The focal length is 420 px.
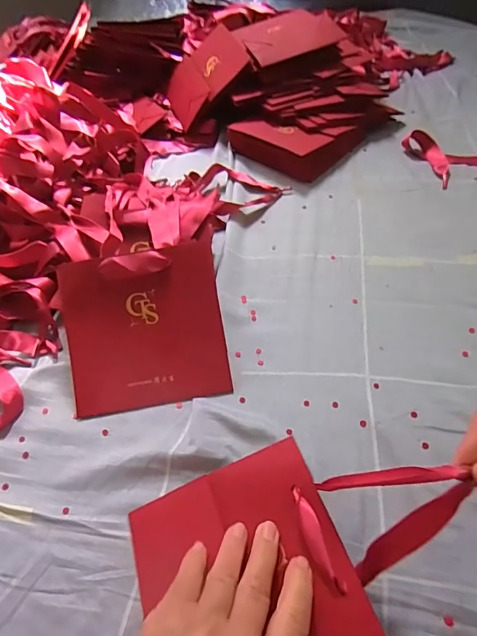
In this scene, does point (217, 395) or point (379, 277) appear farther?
point (379, 277)

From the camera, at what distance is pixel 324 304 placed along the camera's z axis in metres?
0.436

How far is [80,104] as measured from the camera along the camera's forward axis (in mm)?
553

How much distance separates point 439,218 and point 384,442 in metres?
0.306

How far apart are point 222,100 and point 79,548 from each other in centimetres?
60.0

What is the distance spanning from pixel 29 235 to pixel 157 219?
0.616ft

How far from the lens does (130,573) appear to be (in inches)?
11.54

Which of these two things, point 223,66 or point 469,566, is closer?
point 469,566

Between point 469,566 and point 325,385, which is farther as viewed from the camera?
point 325,385

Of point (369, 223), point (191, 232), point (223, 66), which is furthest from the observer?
point (223, 66)

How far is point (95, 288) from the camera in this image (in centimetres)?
37.8

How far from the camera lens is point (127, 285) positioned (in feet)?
1.241

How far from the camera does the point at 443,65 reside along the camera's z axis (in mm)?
777

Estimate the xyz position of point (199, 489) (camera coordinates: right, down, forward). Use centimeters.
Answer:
(-2.8, 12.5, 30.5)

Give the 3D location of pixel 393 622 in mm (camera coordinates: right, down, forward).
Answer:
(97, 192, 264)

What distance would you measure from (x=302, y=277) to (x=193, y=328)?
5.75 inches

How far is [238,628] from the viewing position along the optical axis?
0.211m

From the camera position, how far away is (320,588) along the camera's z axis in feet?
0.840

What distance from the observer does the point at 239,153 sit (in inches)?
25.37

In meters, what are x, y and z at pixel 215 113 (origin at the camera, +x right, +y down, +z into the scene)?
(-0.035, -0.314, 0.647)

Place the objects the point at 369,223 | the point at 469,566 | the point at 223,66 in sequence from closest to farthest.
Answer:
the point at 469,566, the point at 369,223, the point at 223,66

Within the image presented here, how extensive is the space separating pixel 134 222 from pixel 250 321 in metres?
0.166

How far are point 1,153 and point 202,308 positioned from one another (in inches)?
12.35
